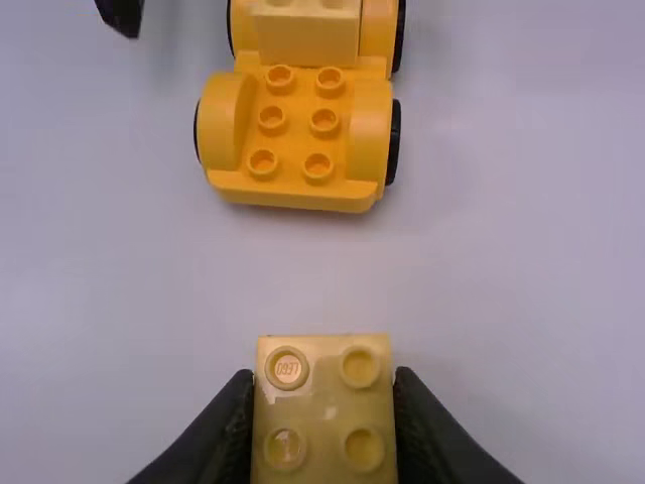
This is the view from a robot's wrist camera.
Could you estimate how far the yellow block seen at (x=292, y=136) is from the fingertips of the gripper? Round it. Answer: 0.07 m
